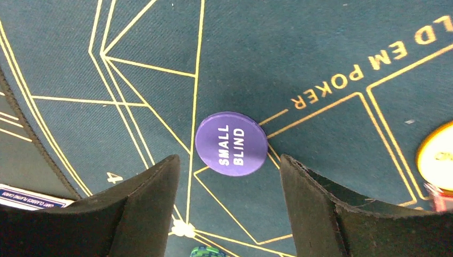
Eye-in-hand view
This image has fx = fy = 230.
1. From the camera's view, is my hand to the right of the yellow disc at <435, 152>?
no
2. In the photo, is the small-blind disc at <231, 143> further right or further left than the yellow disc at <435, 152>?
left
